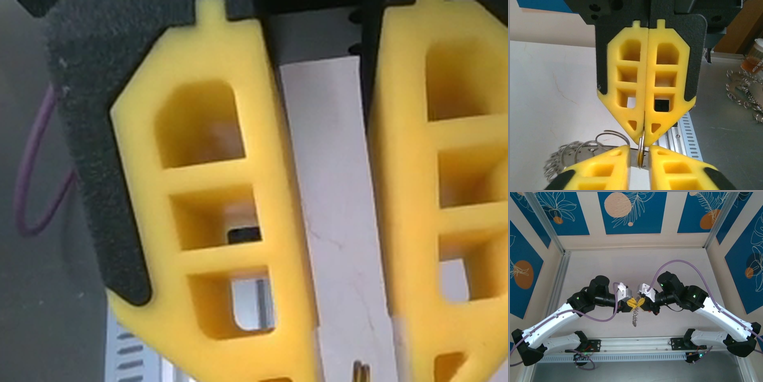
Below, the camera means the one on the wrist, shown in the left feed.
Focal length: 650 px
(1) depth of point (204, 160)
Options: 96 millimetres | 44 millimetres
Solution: 96 millimetres
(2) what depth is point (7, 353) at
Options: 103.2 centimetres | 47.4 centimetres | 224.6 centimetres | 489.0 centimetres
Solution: 47.4 centimetres
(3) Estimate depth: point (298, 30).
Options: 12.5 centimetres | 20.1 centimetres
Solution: 12.5 centimetres
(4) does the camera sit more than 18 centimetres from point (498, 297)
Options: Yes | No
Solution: No
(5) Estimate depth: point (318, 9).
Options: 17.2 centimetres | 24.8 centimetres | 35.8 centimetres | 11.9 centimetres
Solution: 11.9 centimetres
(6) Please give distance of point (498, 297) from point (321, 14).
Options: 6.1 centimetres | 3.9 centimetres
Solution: 6.1 centimetres
